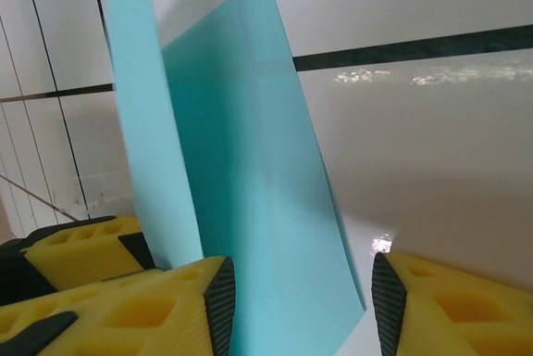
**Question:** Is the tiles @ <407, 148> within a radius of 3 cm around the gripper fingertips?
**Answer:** no

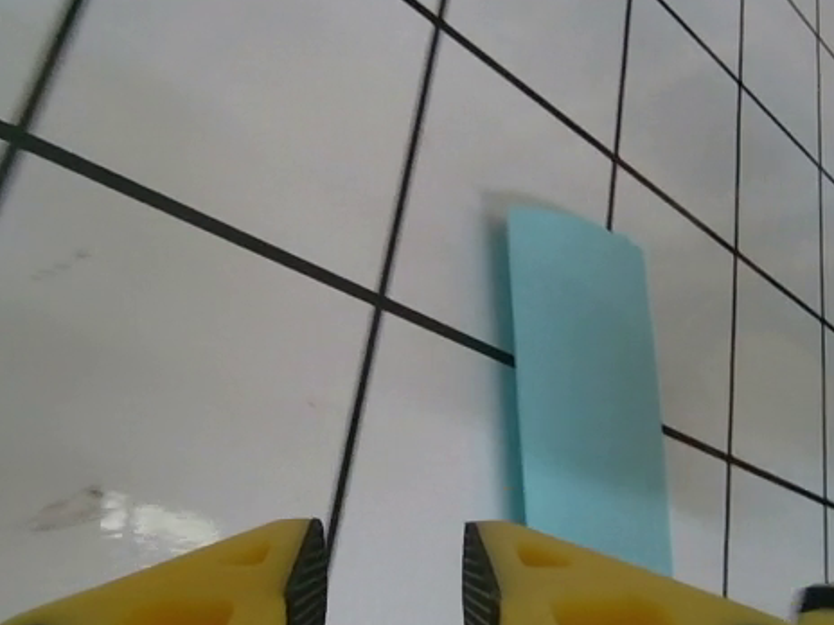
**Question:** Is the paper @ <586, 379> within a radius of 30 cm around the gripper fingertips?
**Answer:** yes

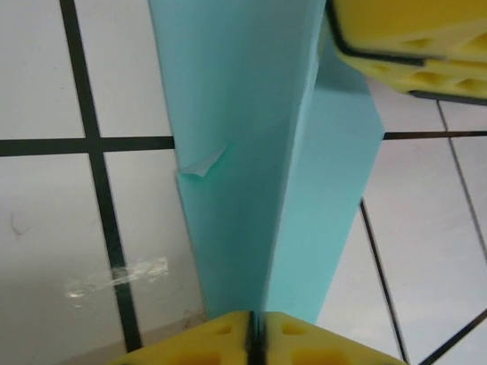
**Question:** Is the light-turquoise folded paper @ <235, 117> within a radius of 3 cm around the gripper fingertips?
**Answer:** no

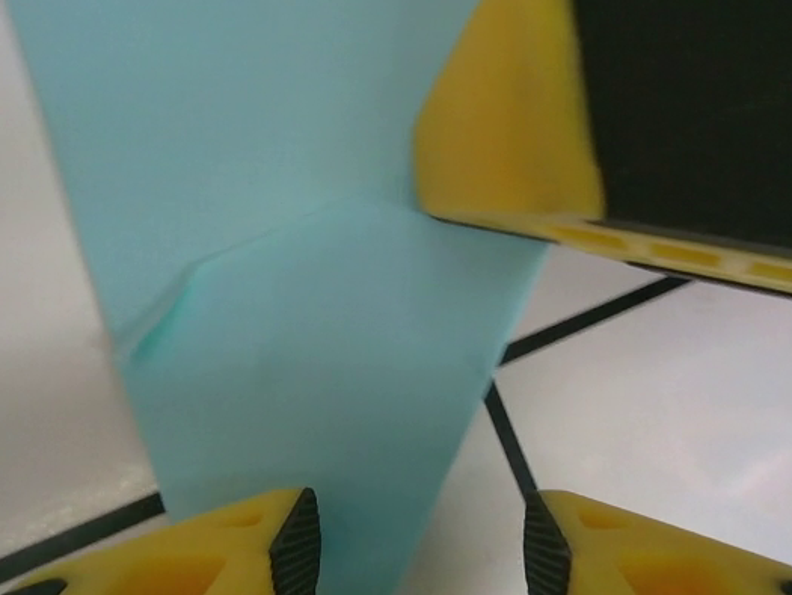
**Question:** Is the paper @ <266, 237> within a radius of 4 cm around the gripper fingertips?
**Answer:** no

